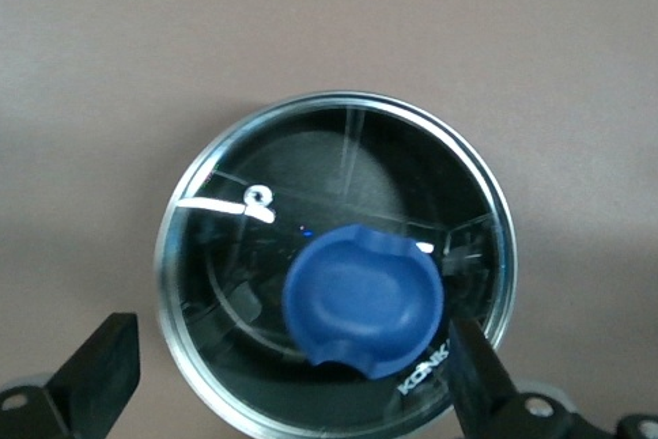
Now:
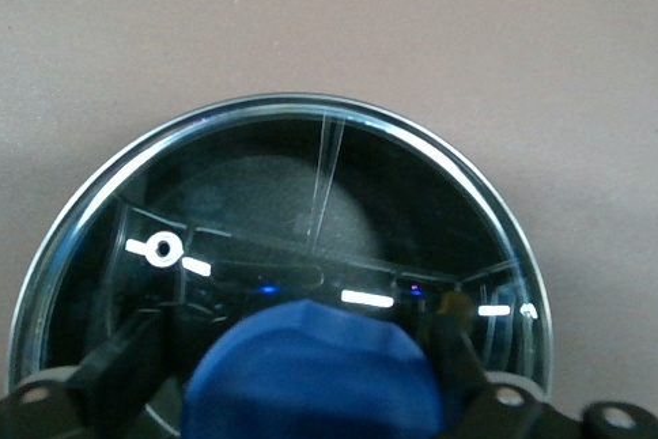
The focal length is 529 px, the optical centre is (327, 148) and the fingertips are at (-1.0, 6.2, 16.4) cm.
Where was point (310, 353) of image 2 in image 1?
[361, 256]
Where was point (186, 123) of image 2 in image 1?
[265, 113]
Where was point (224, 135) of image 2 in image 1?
[290, 119]
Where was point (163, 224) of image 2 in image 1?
[246, 185]
